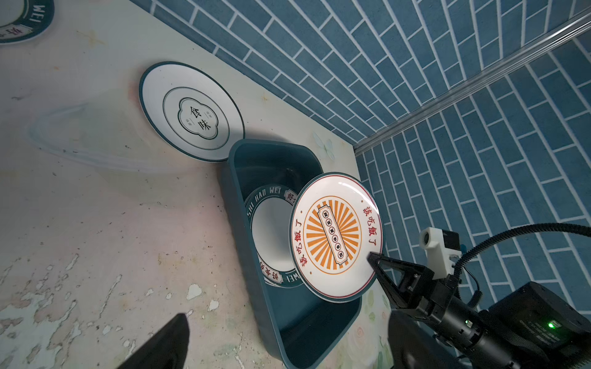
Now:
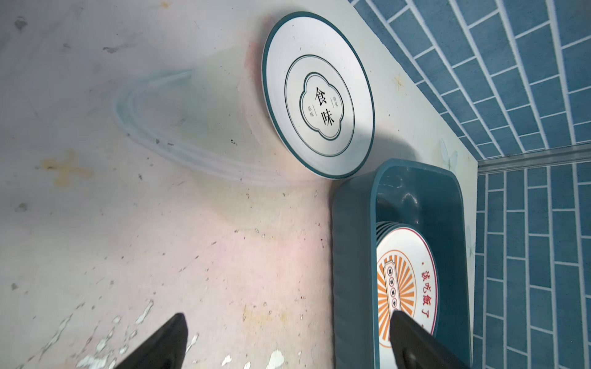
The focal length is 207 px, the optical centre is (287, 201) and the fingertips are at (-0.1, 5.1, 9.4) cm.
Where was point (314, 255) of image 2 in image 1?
[214, 217]
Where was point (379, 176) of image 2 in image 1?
[234, 149]
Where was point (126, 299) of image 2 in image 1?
[55, 254]
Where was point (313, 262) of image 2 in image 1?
[214, 222]
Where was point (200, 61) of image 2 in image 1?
[91, 99]
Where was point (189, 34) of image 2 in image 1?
[78, 83]
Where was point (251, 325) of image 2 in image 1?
[167, 267]
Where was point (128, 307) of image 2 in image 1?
[57, 258]
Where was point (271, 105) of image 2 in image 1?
[151, 119]
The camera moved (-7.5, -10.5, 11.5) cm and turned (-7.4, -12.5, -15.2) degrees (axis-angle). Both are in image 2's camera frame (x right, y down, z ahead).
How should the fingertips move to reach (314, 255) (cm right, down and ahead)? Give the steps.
Match in image 1: (214, 217)
Lens distortion: small
Corrected for the turn = (214, 217) rotated by (7.4, 12.5, 15.2) degrees = (263, 177)
Parallax in y = 177 - 255 = -78 px
Pixels from centre = 177 - 201 = -24 px
Depth = (focal length * move down - pixels from centre * move ahead) / parallax = (207 * (-10.5) - (-24) * 11.5) / (-78) = (-2173.5 - (-276)) / (-78) = -1897.5 / (-78) = 24.3 cm
Right of the camera ~ 3.1 cm
Down from the camera ~ 5.9 cm
From the fingertips = (right, down, depth) - fingertips = (3.1, 5.9, 24.3) - (-0.1, 5.1, 9.4) = (3.2, 0.8, 14.9) cm
Between the fingers? no
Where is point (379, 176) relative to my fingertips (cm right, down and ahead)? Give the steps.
Match in image 1: (234, 149)
Lens distortion: small
Corrected for the turn = (234, 149) rotated by (7.4, 12.5, 15.2) degrees = (298, 115)
Parallax in x = 298 - 379 = -81 px
Pixels from centre = 298 - 287 = 11 px
Depth = (focal length * move right - pixels from centre * move ahead) / parallax = (207 * (-7.5) - 11 * 11.5) / (-81) = (-1552.5 - 126.5) / (-81) = -1679 / (-81) = 20.7 cm
Right of the camera = (x - centre x) * depth / focal length = (379 - 287) * 20.7 / 207 = 9.2 cm
Down from the camera = (y - centre y) * depth / focal length = (176 - 201) * 20.7 / 207 = -2.5 cm
From the fingertips = (right, down, depth) - fingertips = (9.2, -2.5, 20.7) - (-0.1, 5.1, 9.4) = (9.3, -7.6, 11.3) cm
Between the fingers? no
